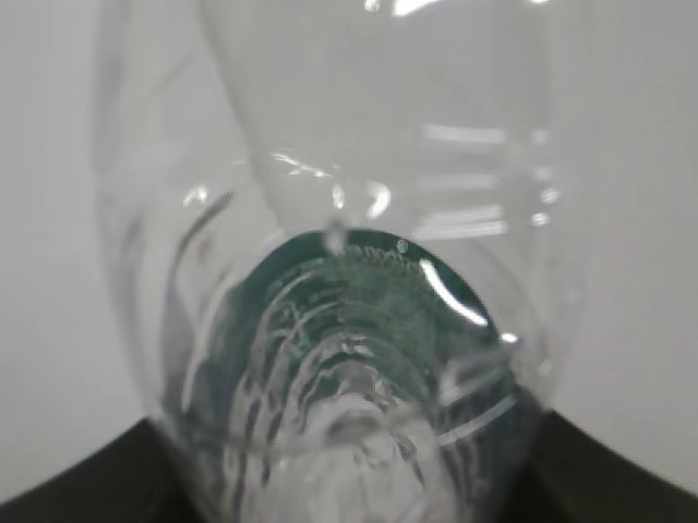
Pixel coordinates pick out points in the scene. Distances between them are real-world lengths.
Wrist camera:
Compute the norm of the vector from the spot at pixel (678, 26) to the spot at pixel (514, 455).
389 mm
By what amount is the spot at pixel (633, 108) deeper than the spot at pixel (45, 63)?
59 mm
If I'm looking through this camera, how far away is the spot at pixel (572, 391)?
419 mm
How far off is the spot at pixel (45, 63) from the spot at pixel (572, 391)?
426 mm
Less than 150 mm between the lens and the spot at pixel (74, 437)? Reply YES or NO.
NO
